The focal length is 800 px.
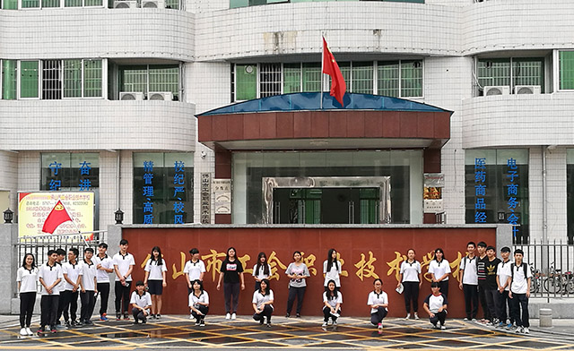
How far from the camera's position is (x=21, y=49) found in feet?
81.9

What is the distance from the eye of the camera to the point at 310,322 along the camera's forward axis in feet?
52.8

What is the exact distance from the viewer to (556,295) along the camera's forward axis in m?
17.3

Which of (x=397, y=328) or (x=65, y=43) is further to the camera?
(x=65, y=43)

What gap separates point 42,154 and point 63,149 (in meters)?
1.02

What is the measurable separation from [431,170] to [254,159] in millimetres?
5386

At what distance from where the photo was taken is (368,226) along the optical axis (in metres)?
16.9

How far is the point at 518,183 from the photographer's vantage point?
78.0 ft

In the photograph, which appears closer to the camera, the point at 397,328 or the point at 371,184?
the point at 397,328

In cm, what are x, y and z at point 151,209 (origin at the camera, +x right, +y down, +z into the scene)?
(-423, 105, 2477)

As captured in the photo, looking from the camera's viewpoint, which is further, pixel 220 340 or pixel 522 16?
pixel 522 16

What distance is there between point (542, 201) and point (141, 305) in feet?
43.1

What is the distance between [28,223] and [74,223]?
1480 mm

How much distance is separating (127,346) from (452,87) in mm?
14652

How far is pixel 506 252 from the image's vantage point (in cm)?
1495

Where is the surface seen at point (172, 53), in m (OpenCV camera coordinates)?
(-3.54, -3.79, 24.67)

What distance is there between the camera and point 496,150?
2395 centimetres

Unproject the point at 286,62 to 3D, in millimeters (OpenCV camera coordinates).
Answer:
(-14, -3553, 24938)

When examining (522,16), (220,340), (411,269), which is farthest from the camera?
(522,16)

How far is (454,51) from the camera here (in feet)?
79.5

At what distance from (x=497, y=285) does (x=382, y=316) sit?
7.71ft

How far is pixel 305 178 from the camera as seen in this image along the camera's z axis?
953 inches

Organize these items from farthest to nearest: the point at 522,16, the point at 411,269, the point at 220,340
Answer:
1. the point at 522,16
2. the point at 411,269
3. the point at 220,340
